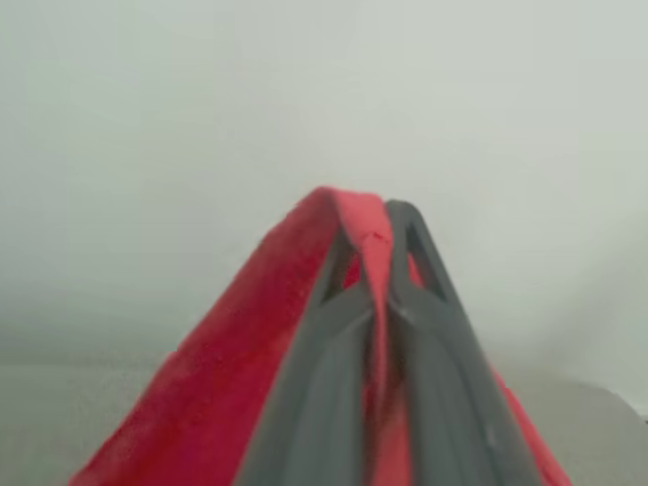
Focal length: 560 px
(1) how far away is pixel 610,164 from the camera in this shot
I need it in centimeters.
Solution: 60.0
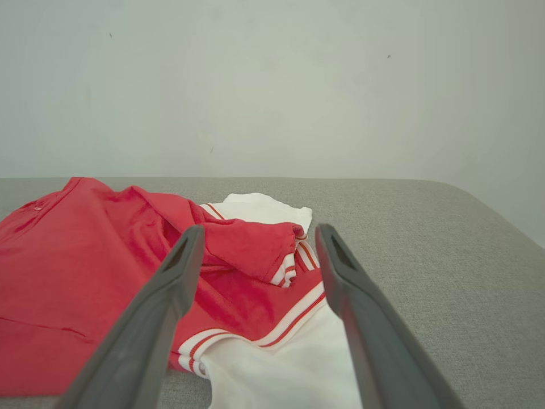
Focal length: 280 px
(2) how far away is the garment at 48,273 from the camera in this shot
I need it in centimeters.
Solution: 25.0
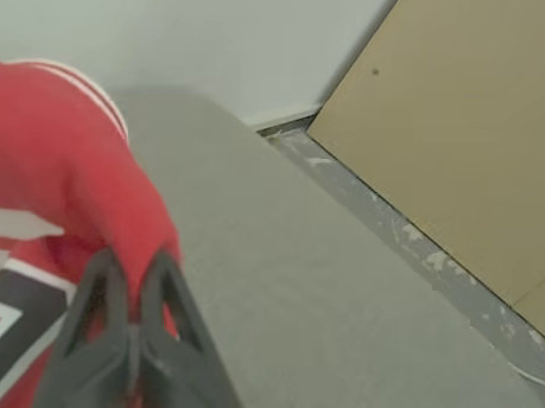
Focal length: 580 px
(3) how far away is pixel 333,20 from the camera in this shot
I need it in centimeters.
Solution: 119.7
